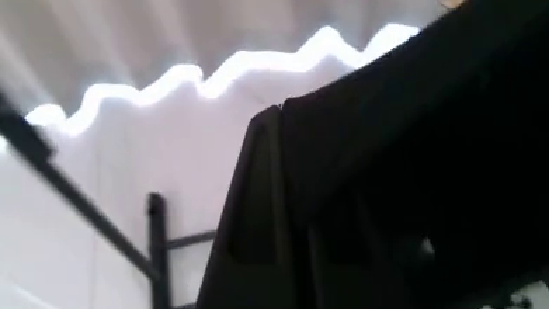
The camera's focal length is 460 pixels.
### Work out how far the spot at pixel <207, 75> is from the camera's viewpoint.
1190mm.

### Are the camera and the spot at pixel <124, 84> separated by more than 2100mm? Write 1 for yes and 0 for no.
0

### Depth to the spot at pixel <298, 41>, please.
1226mm.

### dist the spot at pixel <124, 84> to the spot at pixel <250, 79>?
342mm.

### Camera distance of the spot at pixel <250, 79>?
1170mm.

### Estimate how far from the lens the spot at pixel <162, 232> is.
944mm.

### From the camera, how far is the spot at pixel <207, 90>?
1162mm.

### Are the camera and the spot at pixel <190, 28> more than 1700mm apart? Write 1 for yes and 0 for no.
0

